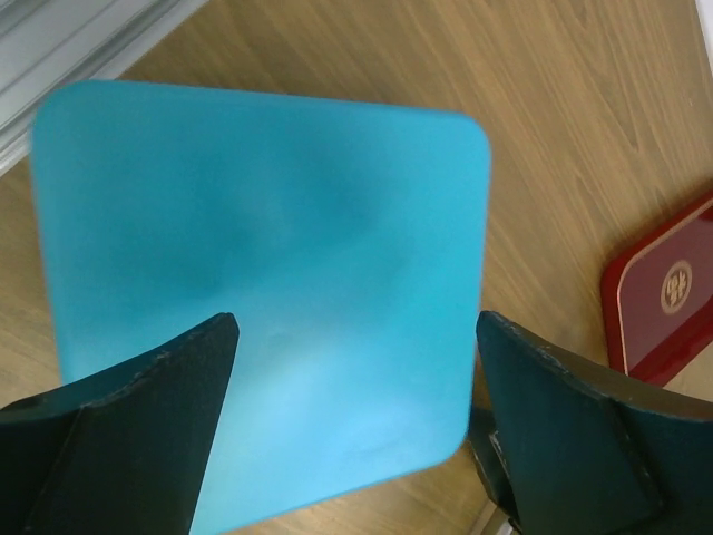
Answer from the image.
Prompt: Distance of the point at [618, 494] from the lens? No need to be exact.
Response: 68 mm

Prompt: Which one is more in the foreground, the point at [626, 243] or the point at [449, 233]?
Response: The point at [449, 233]

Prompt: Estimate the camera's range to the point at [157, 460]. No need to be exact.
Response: 91 mm

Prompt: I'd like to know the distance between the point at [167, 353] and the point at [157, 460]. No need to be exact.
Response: 24 mm

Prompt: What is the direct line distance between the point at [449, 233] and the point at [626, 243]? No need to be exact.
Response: 275 mm

